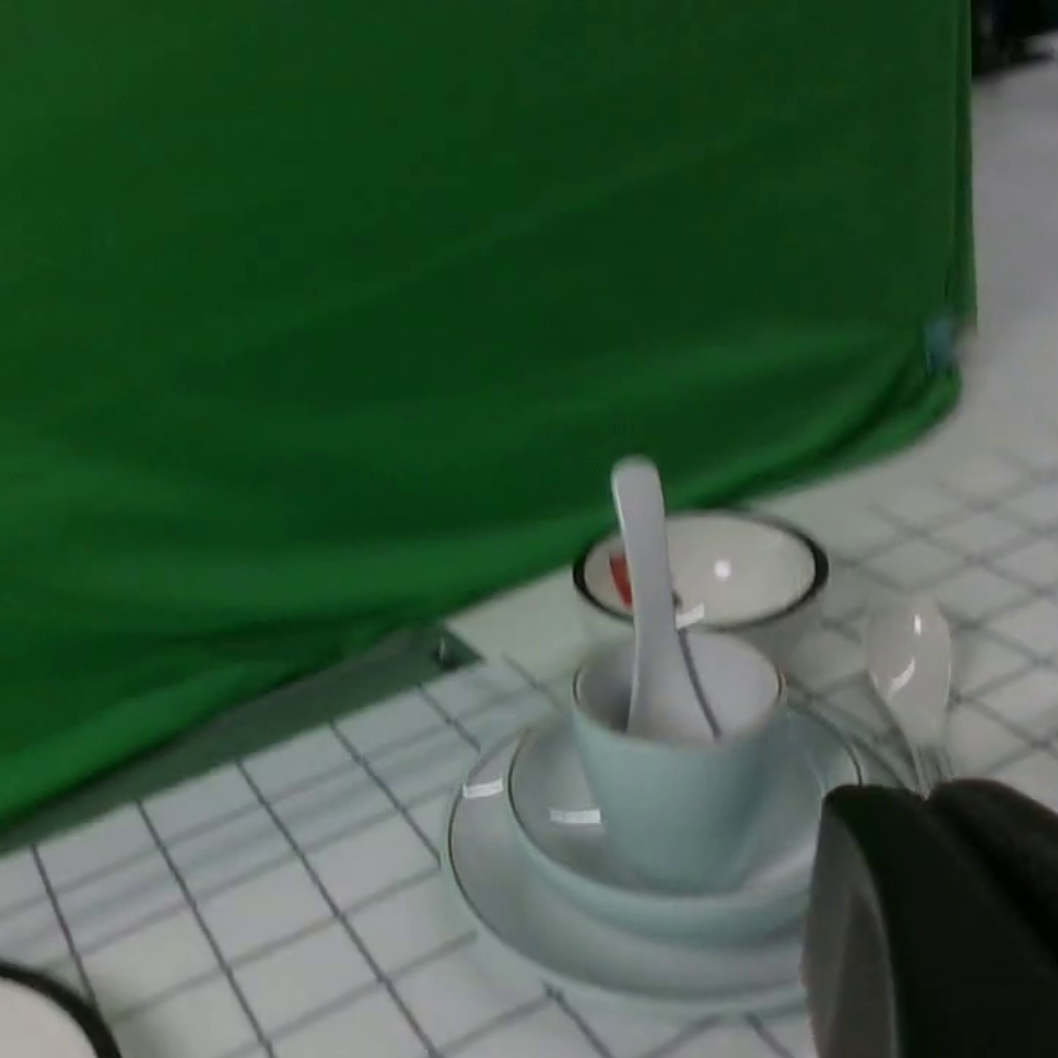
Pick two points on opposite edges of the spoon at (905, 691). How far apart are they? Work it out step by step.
True size ~ 3.0 cm
Endpoints: (876, 691), (949, 691)
Size in the image = 949 - 876 = 73 px
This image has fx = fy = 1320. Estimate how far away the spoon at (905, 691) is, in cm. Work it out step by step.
Depth = focal length * true size / size in the image = 1320 * 3.0 / 73 = 54.2 cm
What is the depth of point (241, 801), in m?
0.581
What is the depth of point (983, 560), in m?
0.686
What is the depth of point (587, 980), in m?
0.444
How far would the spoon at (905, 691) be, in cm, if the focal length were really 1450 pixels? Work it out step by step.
Depth = focal length * true size / size in the image = 1450 * 3.0 / 73 = 59.6 cm
